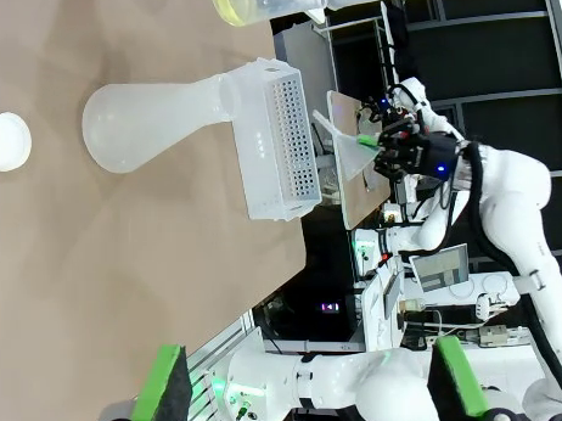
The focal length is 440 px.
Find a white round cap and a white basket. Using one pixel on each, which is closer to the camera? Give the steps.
White round cap: pixel (5, 138), depth ≈ 32.0 cm
White basket: pixel (273, 136), depth ≈ 90.1 cm
Depths: 32.0 < 90.1
Answer: white round cap
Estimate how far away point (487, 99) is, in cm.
425.4
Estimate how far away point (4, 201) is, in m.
0.328
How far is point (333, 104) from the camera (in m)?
1.816
